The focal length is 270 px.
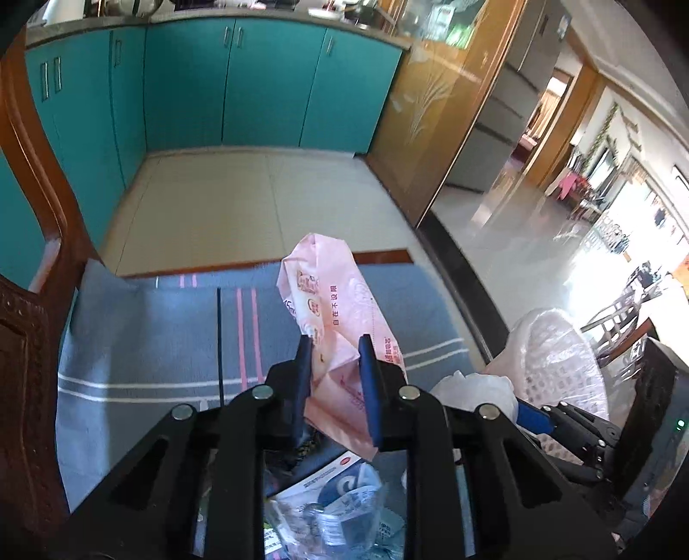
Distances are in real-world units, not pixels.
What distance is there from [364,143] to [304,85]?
20.50 inches

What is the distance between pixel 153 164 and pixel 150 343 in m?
1.274

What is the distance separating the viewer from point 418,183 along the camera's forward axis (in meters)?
1.106

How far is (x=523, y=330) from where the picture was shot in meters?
0.247

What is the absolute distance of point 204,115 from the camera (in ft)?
3.310

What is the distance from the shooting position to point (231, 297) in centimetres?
24.3

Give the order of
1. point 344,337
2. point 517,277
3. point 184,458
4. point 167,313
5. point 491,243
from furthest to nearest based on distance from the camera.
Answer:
point 491,243
point 517,277
point 167,313
point 344,337
point 184,458

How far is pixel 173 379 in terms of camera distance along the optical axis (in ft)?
0.612

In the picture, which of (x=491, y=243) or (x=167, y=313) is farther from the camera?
(x=491, y=243)

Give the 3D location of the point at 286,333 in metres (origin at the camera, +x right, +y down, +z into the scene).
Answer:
(-0.044, 0.052, 0.239)

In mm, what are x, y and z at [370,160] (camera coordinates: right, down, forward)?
(219, -704, 1471)

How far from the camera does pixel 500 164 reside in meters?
1.534

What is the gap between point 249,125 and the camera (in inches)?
44.89

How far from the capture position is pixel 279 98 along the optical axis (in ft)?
3.516

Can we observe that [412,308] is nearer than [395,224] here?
Yes

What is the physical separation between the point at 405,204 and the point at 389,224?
0.163 metres

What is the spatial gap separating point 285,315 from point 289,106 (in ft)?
4.145

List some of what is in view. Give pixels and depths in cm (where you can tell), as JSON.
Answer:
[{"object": "carved wooden chair", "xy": [26, 366]}, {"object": "blue striped cloth", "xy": [142, 328], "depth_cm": 20.4}, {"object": "pink printed plastic wrapper", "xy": [340, 310], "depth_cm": 14.5}]
